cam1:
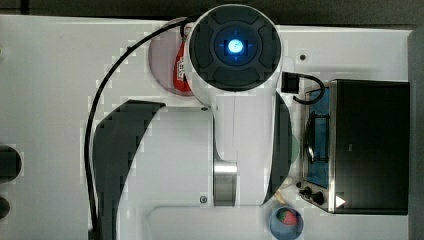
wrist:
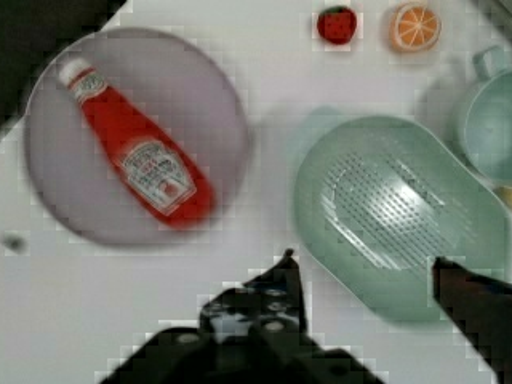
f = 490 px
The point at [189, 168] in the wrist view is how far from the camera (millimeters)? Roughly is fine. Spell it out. Five hundred forty-two millimetres.
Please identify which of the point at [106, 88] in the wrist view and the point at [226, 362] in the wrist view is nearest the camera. The point at [226, 362] in the wrist view.
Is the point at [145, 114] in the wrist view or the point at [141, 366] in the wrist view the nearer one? The point at [141, 366] in the wrist view.
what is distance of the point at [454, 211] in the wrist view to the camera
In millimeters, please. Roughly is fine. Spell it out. Five hundred forty-two millimetres.
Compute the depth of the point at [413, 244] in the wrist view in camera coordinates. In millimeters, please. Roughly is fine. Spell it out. Five hundred fifty-eight millimetres.
